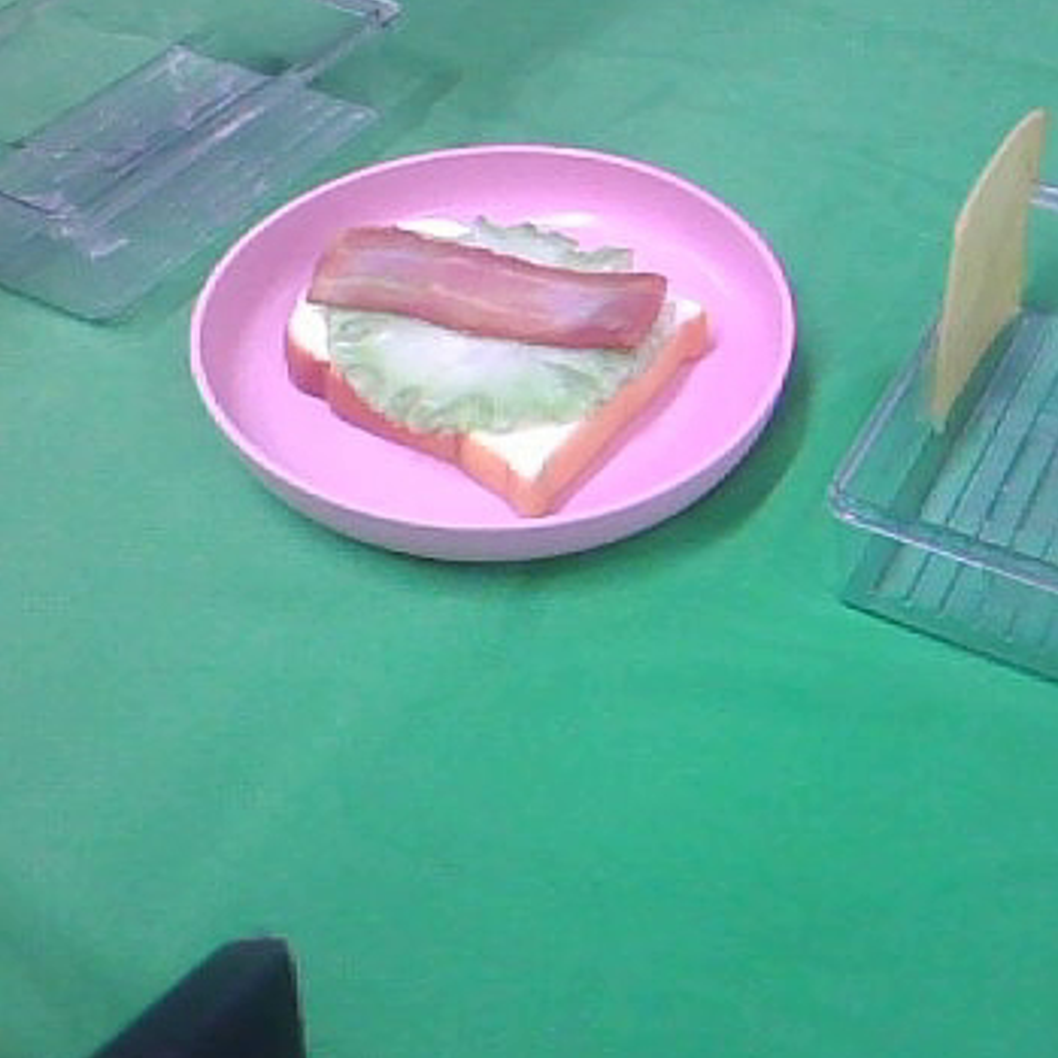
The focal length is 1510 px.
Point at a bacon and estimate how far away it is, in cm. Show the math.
Location: (395, 271)
Endpoints: (320, 260), (654, 319)
Span in pixels = √((654 - 320)² + (319 - 260)²) = 339 px
Real span ≈ 12.0 cm
Distance = focal length × real span / span in pixels = 1510 × 12.0 / 339 = 53.5 cm
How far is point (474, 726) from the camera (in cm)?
43.9
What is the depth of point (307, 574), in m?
0.48
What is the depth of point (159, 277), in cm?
57.9
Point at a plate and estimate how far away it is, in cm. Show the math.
Location: (383, 492)
Endpoints: (192, 353), (789, 353)
Span in pixels = 789 - 192 = 597 px
Real span ≈ 20.1 cm
Distance = focal length × real span / span in pixels = 1510 × 20.1 / 597 = 50.8 cm
